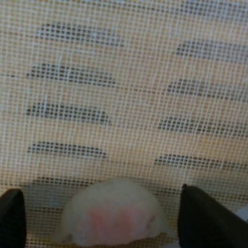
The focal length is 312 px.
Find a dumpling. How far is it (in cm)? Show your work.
Position in the image: (112, 216)
Edges: (58, 225), (158, 201)
Apparent size = sqrt((158 - 58)**2 + (225 - 201)**2) = 103 px
True size ~ 3.9 cm
Distance = focal length * true size / apparent size = 312 * 3.9 / 103 = 11.8 cm
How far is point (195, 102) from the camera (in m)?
0.116
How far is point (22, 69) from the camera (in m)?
0.110
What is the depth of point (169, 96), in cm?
11.6
